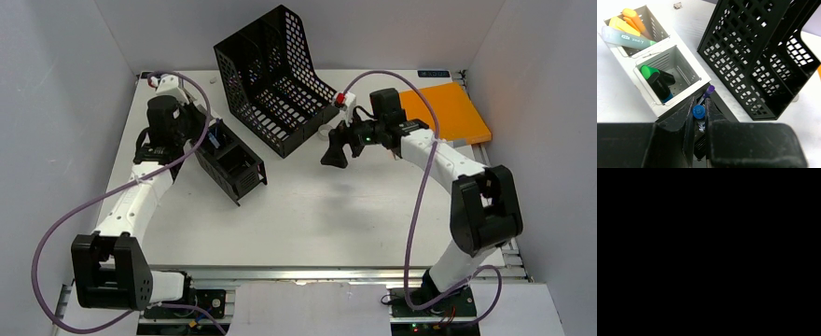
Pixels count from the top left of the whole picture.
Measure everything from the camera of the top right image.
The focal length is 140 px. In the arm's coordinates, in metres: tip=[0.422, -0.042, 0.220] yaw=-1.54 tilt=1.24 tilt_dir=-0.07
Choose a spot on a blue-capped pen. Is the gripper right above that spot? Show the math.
Blue-capped pen: pixel (699, 110)
Going straight down, the gripper lands at: (680, 118)
Error right in the picture ≈ -0.011 m (measured parallel to the ground, though from here the point appears right of the landing spot)
Error up in the picture ≈ -0.017 m (measured parallel to the ground, though from here the point appears above the landing spot)
Picture right, in the arm's axes = (cos(yaw), sin(yaw)) = (cos(-1.54), sin(-1.54)) = (0.031, -1.000)
Picture up, in the arm's axes = (-sin(yaw), cos(yaw)) = (1.000, 0.031)
Move = error right × picture right + error up × picture up = -0.011 × (0.031, -1.000) + (-0.017) × (1.000, 0.031) = (-0.017, 0.010) m
Goal = tip + move = (0.422, -0.042) + (-0.017, 0.010) = (0.405, -0.032) m
Length of the move = √((-0.017)² + 0.010²) = 0.01972 m
Lined up (within 0.02 m)? 0.01972 < 0.02, so yes
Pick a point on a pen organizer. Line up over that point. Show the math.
Pen organizer: pixel (681, 67)
Going straight down, the gripper lands at: (680, 118)
Error right in the picture ≈ -0.014 m
Error up in the picture ≈ 0.094 m
Picture right, in the arm's axes = (cos(yaw), sin(yaw)) = (cos(-1.54), sin(-1.54)) = (0.031, -1.000)
Picture up, in the arm's axes = (-sin(yaw), cos(yaw)) = (1.000, 0.031)
Move = error right × picture right + error up × picture up = -0.014 × (0.031, -1.000) + 0.094 × (1.000, 0.031) = (0.094, 0.017) m
Goal = tip + move = (0.422, -0.042) + (0.094, 0.017) = (0.516, -0.025) m
Length of the move = √(0.094² + 0.017²) = 0.096 m
Already lined up (within 0.02 m)? 0.096 ≥ 0.02, so no
